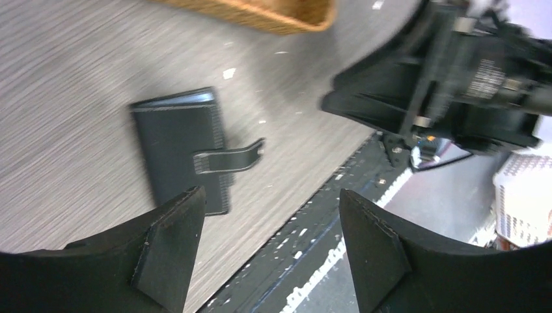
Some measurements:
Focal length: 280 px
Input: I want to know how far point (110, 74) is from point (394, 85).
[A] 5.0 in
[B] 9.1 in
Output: [B] 9.1 in
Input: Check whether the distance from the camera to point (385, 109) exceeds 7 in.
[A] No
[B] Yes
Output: [B] Yes
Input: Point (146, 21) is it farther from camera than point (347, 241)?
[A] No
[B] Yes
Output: [B] Yes
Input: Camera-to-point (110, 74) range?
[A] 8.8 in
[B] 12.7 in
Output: [A] 8.8 in
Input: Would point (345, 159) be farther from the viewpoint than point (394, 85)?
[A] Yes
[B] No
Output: [A] Yes
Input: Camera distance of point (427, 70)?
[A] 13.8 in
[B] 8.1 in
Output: [B] 8.1 in
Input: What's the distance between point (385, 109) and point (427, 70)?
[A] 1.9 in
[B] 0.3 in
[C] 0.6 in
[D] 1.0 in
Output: [A] 1.9 in
